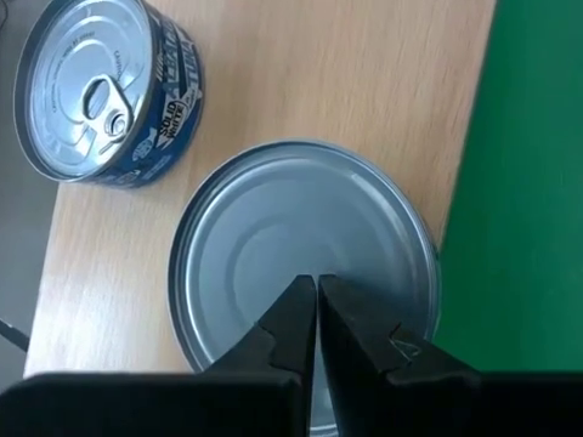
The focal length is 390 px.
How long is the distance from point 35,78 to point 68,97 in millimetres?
27

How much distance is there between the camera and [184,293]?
131 mm

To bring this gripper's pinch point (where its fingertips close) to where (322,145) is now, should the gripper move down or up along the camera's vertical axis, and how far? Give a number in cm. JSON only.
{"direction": "up", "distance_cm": 4.1}

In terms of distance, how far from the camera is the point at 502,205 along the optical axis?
251 millimetres

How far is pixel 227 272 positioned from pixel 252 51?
9.5cm

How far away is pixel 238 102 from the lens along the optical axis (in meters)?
0.166

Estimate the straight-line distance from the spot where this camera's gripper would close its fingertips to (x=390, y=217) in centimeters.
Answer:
2.9

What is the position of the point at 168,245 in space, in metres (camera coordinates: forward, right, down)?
(0.179, -0.057, 0.013)

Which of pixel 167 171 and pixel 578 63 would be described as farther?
pixel 578 63

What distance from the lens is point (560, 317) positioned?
9.21 inches

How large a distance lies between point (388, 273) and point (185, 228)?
0.067 meters

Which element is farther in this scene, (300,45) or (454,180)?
(300,45)

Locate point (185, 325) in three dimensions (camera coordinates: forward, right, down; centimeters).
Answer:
(12.9, -3.5, 3.6)

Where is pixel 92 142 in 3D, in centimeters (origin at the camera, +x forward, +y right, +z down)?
(15.7, -8.1, -3.1)

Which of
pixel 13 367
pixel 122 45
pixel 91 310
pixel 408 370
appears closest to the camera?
pixel 408 370

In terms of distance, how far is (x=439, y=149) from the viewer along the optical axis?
0.429ft

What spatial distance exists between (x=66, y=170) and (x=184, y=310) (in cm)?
8.5

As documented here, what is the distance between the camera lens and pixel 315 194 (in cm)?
11.7

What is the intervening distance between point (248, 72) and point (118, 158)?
0.064 metres

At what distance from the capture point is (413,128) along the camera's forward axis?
0.135m

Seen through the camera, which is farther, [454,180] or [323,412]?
[454,180]

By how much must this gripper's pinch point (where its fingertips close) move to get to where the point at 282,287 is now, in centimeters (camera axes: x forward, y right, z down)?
(1.1, -1.0, 0.1)

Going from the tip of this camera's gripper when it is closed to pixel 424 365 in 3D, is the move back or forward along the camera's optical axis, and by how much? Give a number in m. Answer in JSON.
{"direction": "back", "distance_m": 0.050}

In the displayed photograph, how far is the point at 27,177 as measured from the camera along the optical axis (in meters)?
1.763

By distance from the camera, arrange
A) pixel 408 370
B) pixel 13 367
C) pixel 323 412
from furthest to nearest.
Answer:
pixel 13 367
pixel 323 412
pixel 408 370

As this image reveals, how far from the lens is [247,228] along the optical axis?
12.6cm

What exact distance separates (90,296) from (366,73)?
0.170 m
